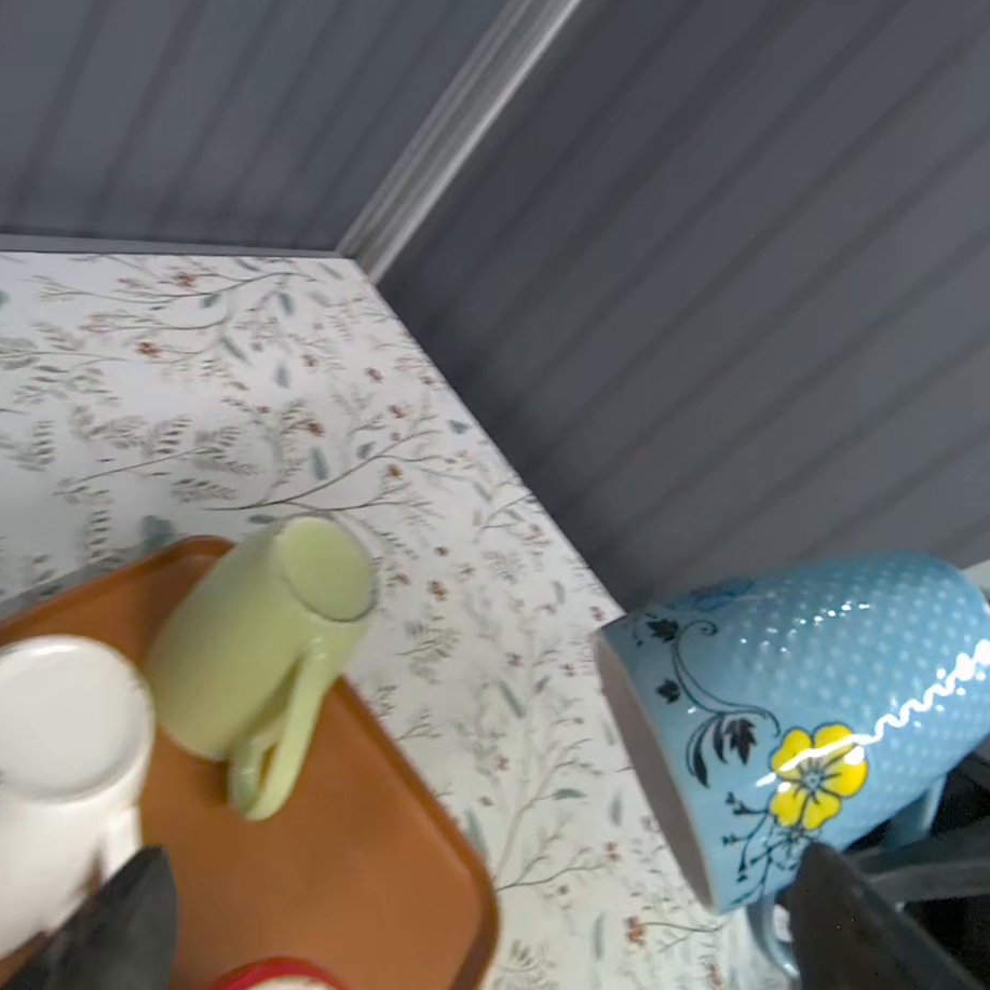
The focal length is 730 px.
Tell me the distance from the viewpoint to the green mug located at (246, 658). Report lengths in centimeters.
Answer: Looks like 31.6 cm.
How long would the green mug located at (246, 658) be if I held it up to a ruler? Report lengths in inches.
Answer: Somewhere around 4.8 in.
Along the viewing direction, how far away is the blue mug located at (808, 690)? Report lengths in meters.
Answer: 0.186 m, roughly.
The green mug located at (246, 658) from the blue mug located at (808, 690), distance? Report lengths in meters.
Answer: That's roughly 0.227 m.
